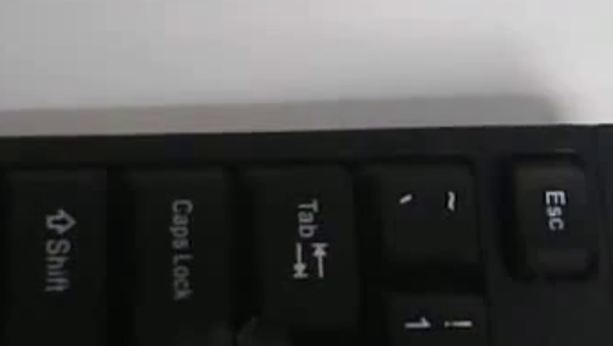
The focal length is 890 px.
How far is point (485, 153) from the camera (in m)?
0.142
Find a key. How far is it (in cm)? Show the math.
Position in the image: (304, 205)
Edge pixels: (299, 167), (310, 329)
Span in pixels = sqrt((310 - 299)**2 + (329 - 167)**2) = 162 px
Actual span ~ 2.5 cm
Distance from the camera = focal length * actual span / span in pixels = 890 * 2.5 / 162 = 13.7 cm
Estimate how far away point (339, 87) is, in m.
0.161
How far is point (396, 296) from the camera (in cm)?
13.4
